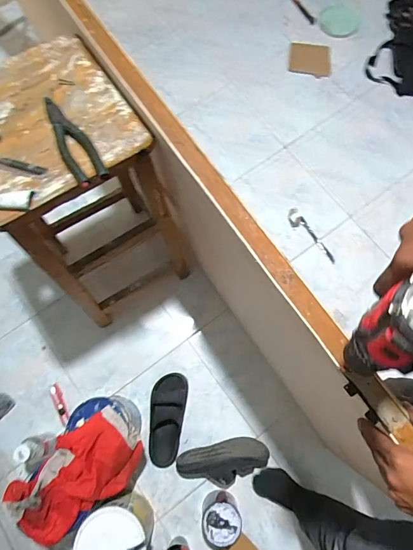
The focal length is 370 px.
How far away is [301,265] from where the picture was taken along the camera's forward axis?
54.87 inches

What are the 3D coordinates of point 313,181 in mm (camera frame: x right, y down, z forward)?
(430, -374, 1483)

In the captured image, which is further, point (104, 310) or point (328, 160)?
point (328, 160)

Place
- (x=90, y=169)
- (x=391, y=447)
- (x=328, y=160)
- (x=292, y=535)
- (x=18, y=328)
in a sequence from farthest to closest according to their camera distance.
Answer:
(x=328, y=160) > (x=18, y=328) > (x=292, y=535) > (x=90, y=169) > (x=391, y=447)

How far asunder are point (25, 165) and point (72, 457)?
76.7 centimetres

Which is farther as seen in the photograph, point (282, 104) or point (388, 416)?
point (282, 104)

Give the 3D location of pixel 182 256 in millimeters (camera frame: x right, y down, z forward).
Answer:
(-77, -59, 1160)

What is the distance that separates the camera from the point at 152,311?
1.348 metres

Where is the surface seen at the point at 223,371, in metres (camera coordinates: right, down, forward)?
(0.060, 0.331, 1.263)

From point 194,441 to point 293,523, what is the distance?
39.3 centimetres

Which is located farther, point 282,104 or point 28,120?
point 282,104

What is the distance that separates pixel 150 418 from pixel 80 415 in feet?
0.821

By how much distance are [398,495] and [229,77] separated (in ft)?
5.418

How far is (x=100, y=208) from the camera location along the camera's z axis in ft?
4.328

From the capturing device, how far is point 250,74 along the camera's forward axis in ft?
5.394

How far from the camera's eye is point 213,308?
1.342m

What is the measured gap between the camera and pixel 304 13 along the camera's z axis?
174.5 cm

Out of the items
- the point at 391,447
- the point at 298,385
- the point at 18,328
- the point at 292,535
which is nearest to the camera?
the point at 391,447

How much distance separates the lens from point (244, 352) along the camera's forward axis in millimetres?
1246

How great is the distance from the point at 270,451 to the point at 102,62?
1.143 m

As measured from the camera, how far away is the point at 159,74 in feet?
5.298

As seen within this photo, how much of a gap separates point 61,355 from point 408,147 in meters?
1.588

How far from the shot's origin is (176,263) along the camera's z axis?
3.914 feet
